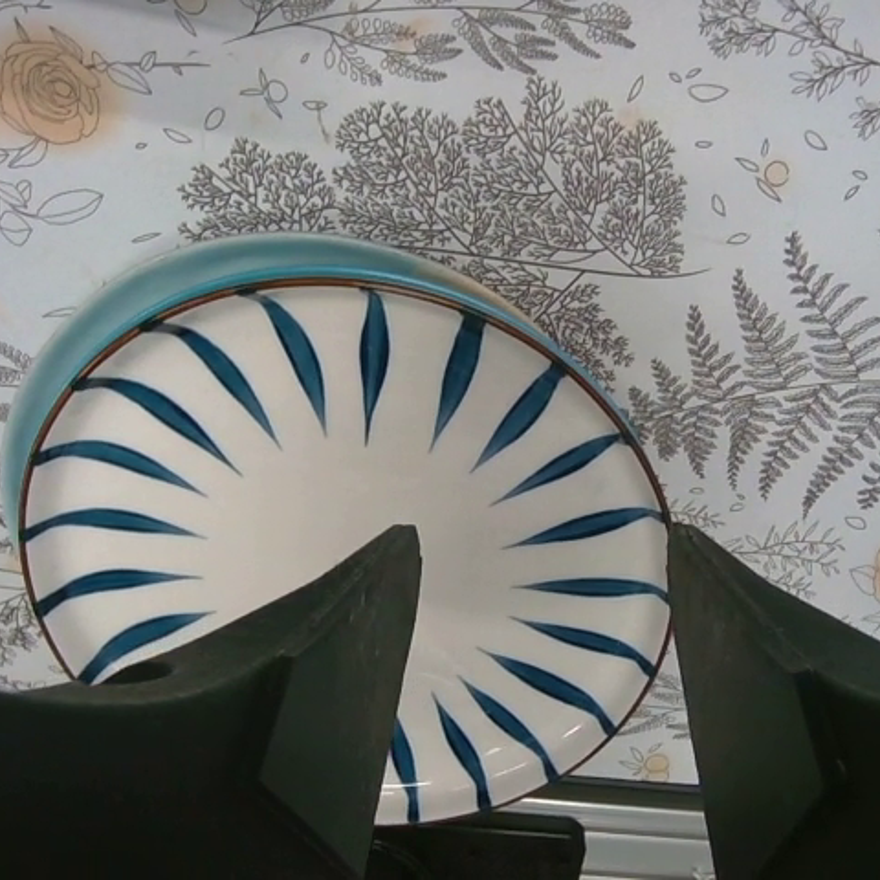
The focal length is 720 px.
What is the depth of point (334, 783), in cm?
9.1
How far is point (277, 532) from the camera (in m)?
0.23
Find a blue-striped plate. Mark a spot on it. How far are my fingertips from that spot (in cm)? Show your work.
Where the fingertips would meet: pixel (542, 541), depth ≈ 14.9 cm
Blue-striped plate: pixel (274, 422), depth ≈ 21.3 cm
Forward = object depth − fingertip depth = 21.3 − 14.9 = 6.4 cm
Right of the fingertips ≈ -8.0 cm
Down from the fingertips ≈ -2.7 cm
Straight-line distance = √(forward² + right² + down²) = √(6.4² + (-8.0)² + (-2.7)²) = 10.6 cm
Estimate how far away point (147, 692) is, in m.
0.06
